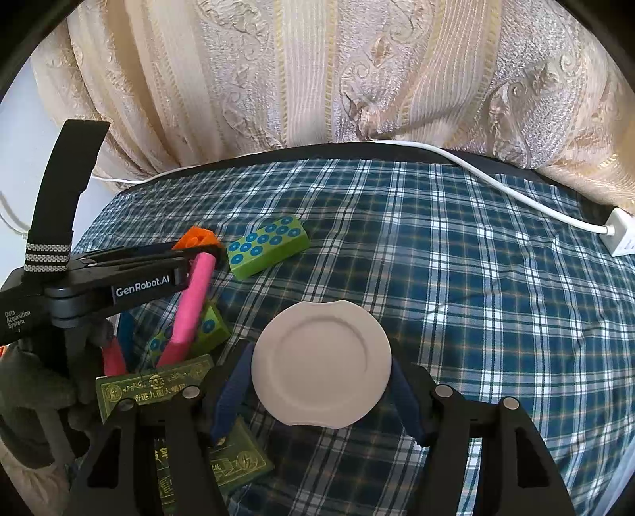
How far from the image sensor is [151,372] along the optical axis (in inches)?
3.72

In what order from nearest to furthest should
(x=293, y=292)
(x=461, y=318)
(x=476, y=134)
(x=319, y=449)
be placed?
(x=319, y=449), (x=461, y=318), (x=293, y=292), (x=476, y=134)

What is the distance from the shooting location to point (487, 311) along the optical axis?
0.122 meters

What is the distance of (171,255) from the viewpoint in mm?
123

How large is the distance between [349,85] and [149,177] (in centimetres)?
45.0

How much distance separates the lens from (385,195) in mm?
202

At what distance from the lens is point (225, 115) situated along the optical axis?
0.267m

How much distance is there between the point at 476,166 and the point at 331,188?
0.161 m

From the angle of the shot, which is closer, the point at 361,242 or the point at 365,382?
the point at 365,382

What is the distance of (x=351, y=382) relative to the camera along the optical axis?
3.82 inches

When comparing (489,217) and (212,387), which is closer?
(212,387)

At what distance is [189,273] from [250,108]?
0.259m

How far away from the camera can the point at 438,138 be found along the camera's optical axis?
0.222 m

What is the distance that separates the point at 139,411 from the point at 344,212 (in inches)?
7.48

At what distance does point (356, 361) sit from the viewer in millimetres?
102

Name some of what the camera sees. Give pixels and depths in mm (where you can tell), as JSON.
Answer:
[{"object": "white plate", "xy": [322, 365], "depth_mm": 104}, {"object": "white cable", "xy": [490, 179]}]

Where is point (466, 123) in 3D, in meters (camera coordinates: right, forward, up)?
(0.154, 0.182, 0.163)

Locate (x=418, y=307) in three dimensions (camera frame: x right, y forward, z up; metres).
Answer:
(0.058, 0.135, -0.017)
